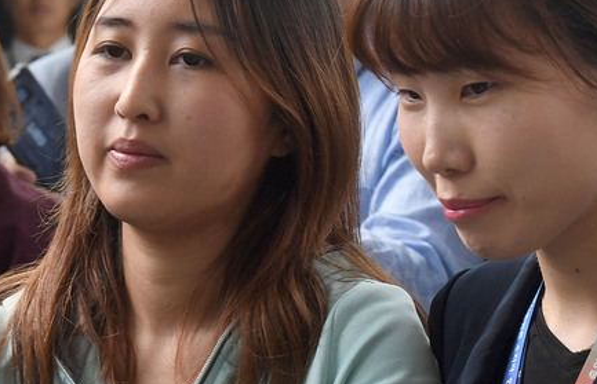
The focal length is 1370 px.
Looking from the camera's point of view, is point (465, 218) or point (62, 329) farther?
point (62, 329)

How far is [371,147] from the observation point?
8.41 feet

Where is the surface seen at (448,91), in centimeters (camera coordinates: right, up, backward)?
(16, 11, -147)

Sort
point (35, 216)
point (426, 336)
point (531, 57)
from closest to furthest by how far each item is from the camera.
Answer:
point (531, 57)
point (426, 336)
point (35, 216)

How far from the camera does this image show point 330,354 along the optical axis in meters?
1.65

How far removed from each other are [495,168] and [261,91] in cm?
40

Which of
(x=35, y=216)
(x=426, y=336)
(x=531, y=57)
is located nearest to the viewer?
(x=531, y=57)

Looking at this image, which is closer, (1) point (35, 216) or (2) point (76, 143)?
(2) point (76, 143)

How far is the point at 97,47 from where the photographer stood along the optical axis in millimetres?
1732

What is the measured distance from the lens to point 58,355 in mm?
1736

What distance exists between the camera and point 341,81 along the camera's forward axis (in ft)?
5.94

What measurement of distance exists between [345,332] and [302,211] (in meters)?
0.19

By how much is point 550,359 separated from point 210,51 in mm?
552

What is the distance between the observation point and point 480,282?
1.71 meters

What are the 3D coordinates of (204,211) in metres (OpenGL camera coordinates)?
(-0.12, -0.02, -1.73)

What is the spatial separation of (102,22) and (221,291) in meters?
0.38

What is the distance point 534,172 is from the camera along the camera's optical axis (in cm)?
142

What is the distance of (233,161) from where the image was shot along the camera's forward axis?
5.62ft

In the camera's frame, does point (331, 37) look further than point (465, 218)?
Yes

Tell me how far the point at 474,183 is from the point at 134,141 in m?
0.44

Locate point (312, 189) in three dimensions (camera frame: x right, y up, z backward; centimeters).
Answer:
(2, 0, -177)

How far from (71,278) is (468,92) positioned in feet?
2.07

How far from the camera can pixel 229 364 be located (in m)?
1.67
